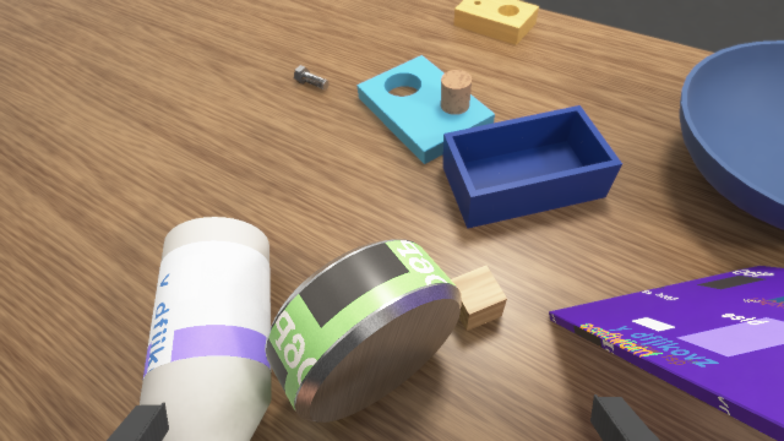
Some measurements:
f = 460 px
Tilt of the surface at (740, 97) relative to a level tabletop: 44°
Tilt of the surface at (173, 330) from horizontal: 14°
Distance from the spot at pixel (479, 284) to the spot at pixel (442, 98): 14.7 centimeters
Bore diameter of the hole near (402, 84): 2.9 centimeters
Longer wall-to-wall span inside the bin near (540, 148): 8.3 centimeters
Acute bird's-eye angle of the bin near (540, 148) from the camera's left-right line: 13°
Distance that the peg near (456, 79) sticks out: 2.3 centimeters
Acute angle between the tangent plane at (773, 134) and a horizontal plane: 5°
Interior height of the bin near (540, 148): 2.7 centimeters
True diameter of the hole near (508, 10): 1.8 centimeters
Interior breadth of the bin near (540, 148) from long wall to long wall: 4.5 centimeters
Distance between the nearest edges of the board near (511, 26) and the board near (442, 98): 6.7 centimeters
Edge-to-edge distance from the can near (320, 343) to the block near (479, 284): 1.0 centimeters
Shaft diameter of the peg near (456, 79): 2.1 centimeters
